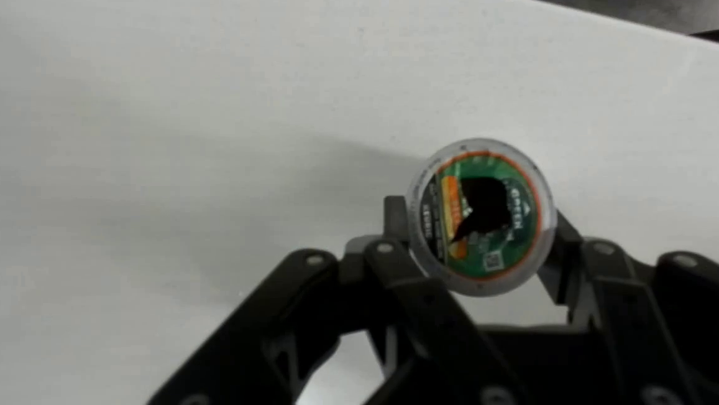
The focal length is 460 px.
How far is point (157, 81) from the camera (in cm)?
22.1
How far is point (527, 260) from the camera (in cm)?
14.3
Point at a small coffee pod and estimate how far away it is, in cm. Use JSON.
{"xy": [496, 249], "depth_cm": 14.4}
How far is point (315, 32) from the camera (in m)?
0.20
